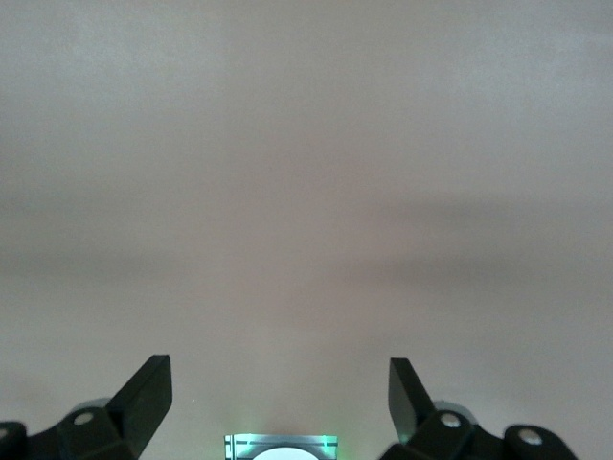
point (235, 234) z distance from camera: 51.7 cm
point (543, 120) depth estimate: 47.8 cm
point (487, 228) depth value: 52.0 cm
depth at point (374, 79): 46.0 cm
point (220, 275) camera depth: 53.5 cm
